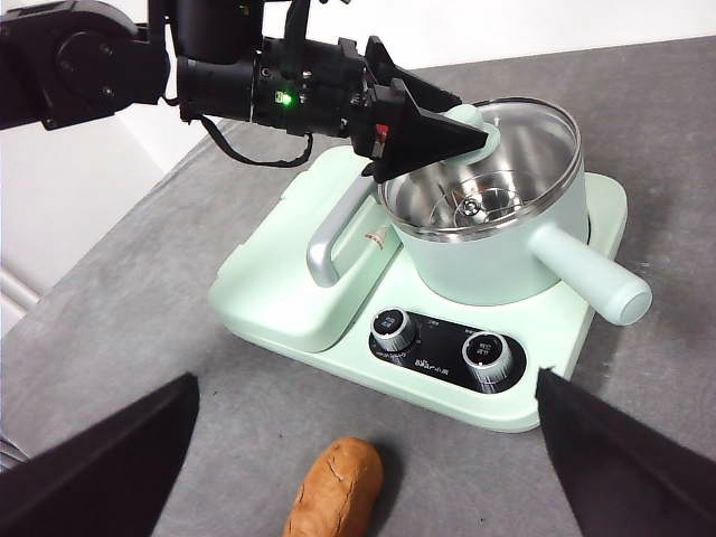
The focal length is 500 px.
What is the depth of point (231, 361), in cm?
56.5
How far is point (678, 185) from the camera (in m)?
0.48
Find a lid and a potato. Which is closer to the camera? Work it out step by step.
Lid: pixel (451, 200), depth ≈ 41.5 cm
Potato: pixel (339, 489), depth ≈ 36.6 cm
Depths: 36.6 < 41.5
Closer to the camera: potato
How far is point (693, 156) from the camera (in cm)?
49.9
